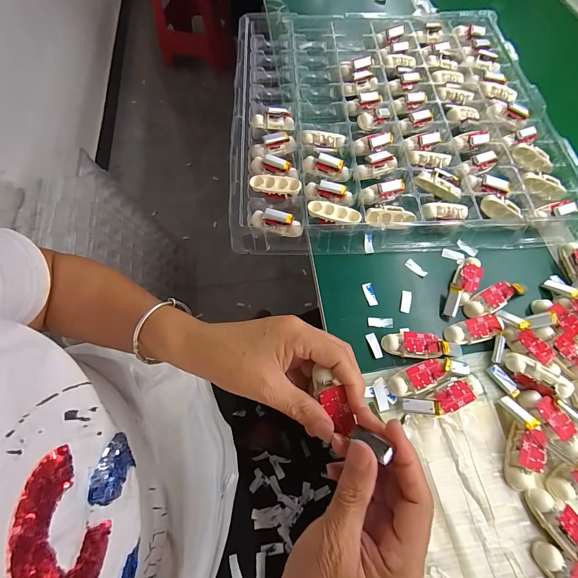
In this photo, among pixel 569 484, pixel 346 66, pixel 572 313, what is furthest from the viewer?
pixel 346 66

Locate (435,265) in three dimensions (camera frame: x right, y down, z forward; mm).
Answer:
(181, -29, 376)

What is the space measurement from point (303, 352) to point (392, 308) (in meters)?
0.16

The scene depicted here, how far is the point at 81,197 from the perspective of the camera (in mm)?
766

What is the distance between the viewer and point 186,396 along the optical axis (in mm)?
383

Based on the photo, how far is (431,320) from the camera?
0.35m

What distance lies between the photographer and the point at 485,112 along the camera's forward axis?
44.9cm

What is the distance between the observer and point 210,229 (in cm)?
126.0

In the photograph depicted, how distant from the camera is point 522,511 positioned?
10.85 inches

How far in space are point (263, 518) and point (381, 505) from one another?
247 mm

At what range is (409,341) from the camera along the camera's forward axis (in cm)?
31.9

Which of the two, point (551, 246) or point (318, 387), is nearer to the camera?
point (318, 387)

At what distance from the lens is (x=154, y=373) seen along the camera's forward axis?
368 mm

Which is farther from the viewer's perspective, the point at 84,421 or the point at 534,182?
the point at 534,182

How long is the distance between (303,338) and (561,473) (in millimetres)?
278

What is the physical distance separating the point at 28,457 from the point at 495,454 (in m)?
0.37

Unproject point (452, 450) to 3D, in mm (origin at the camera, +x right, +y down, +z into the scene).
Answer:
(154, 151, 294)

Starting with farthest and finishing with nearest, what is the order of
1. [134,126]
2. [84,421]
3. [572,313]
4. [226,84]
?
[226,84], [134,126], [572,313], [84,421]

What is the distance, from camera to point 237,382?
0.23 meters

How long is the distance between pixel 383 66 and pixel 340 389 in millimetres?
509

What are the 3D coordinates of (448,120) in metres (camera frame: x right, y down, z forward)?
(0.231, -0.244, 0.435)

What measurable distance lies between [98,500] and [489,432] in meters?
0.34

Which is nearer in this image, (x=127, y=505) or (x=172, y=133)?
(x=127, y=505)
